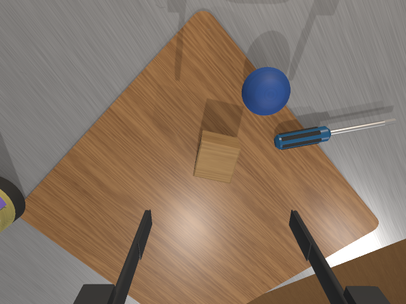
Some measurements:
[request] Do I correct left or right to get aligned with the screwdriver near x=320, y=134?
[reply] right
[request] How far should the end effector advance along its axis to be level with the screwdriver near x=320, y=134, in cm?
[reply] about 7.7 cm
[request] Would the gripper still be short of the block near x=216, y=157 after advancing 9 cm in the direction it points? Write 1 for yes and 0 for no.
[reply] 0
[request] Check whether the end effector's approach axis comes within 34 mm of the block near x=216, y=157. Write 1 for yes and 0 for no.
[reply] 1
